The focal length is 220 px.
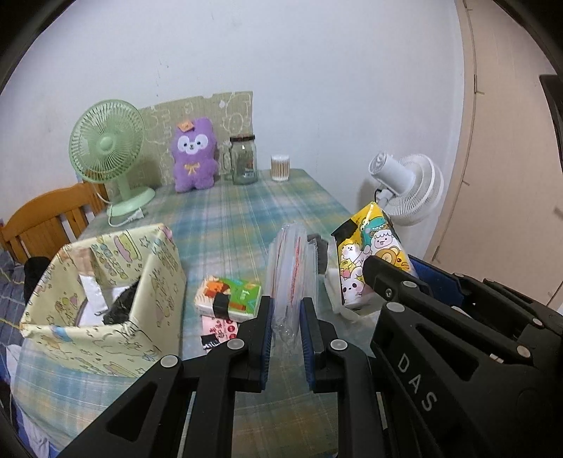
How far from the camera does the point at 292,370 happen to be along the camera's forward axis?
0.194 m

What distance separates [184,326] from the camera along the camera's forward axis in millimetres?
232

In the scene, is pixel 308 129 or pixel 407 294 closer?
pixel 407 294

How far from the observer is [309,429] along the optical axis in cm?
14.2

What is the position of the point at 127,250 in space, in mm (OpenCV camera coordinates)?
(-206, 5, 231)

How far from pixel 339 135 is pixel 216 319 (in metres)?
0.733

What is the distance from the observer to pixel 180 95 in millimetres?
488

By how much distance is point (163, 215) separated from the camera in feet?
1.524

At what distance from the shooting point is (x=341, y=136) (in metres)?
0.702

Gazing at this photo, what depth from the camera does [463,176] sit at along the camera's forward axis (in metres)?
0.800

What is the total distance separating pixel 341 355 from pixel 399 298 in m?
0.036

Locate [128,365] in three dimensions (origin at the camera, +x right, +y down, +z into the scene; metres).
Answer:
(-0.148, 0.113, 0.143)

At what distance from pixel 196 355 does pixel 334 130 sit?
771mm

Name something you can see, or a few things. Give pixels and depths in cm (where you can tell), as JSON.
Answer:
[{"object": "pink packet", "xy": [220, 331], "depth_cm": 22.2}, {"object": "patterned storage box", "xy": [106, 292]}, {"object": "glass jar", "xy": [244, 160]}, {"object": "plaid tablecloth", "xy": [239, 218], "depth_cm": 44.0}, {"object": "purple plush toy", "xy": [194, 155], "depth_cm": 53.2}, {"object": "clear plastic bag", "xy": [290, 261]}]

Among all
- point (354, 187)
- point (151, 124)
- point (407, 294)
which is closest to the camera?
point (407, 294)

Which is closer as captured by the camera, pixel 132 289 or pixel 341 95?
pixel 132 289

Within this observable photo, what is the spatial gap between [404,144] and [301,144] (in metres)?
0.493

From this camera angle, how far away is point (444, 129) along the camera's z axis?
0.759 metres
